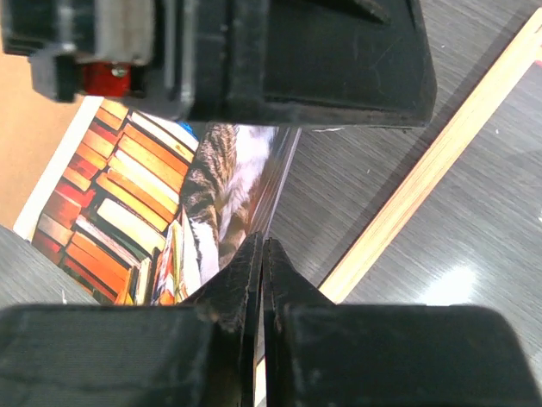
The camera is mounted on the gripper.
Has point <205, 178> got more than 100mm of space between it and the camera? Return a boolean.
true

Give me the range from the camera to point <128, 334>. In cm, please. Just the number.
3.2

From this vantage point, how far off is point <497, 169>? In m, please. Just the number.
0.253

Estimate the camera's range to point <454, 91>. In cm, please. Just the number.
25.7

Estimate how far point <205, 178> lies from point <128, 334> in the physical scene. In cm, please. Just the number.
14.0

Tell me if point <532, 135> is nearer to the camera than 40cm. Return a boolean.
true

